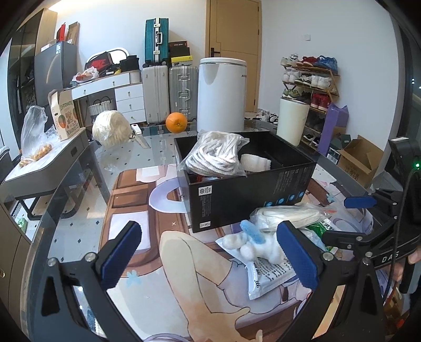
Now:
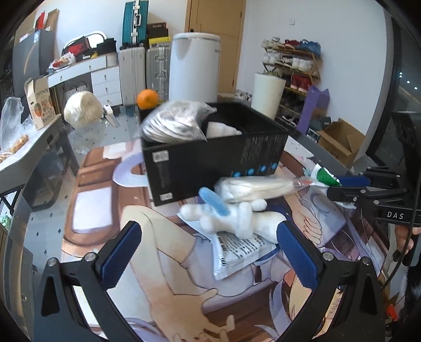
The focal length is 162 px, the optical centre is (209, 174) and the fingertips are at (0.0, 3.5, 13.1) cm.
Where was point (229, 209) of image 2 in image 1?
[265, 238]
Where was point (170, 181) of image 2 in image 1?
[210, 212]
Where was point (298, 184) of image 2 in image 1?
[324, 214]
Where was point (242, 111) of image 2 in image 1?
[270, 138]
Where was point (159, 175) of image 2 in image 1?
[202, 206]
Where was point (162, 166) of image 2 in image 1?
[205, 198]
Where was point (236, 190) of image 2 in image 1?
[271, 221]
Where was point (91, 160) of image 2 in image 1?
[124, 182]
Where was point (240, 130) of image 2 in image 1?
[270, 159]
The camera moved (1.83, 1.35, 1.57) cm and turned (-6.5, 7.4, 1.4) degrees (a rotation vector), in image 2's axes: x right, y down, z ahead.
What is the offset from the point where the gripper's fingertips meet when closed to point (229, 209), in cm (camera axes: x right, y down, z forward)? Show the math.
Match in image 1: (265, 238)
Lens distortion: too large to triangulate
Estimated depth ≈ 13.5 cm
Right of the camera = (x - centre x) · depth / focal length = (229 - 209) · 13.5 / 162 = 1.7 cm
Down from the camera = (y - centre y) · depth / focal length = (209 - 174) · 13.5 / 162 = 2.9 cm
From the fingertips = (right, down, depth) - fingertips = (1.7, 2.9, 13.5) - (0.0, 3.5, 13.1) = (1.7, -0.6, 0.4) cm
Would closing now pinch that exact spot? maybe
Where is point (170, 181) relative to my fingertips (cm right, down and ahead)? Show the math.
Match in image 1: (210, 212)
Lens distortion: small
Corrected for the turn = (210, 212) rotated by (6.5, -7.4, -1.4) degrees = (190, 193)
Shift in x = 190 - 170 = 20 px
Pixels from centre = 190 - 209 = -19 px
Depth = (focal length · move right - pixels from centre · move ahead) / shift = (162 · 1.83 - (-19) · 1.57) / 20 = (296.46 - (-29.83)) / 20 = 326.29 / 20 = 16.3 cm
Right of the camera = (x - centre x) · depth / focal length = (170 - 209) · 16.3 / 162 = -3.9 cm
Down from the camera = (y - centre y) · depth / focal length = (181 - 174) · 16.3 / 162 = 0.7 cm
From the fingertips = (right, down, depth) - fingertips = (-3.9, 0.7, 16.3) - (0.0, 3.5, 13.1) = (-3.9, -2.8, 3.2) cm
Would closing now pinch that exact spot? no
